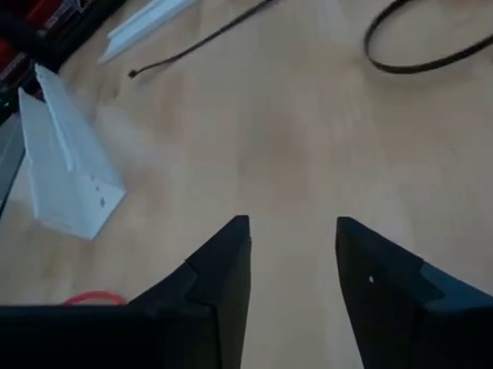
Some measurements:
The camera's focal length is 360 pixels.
From the fingertips, the distance to the ziptie at 463,20 comes to 14.2 cm.
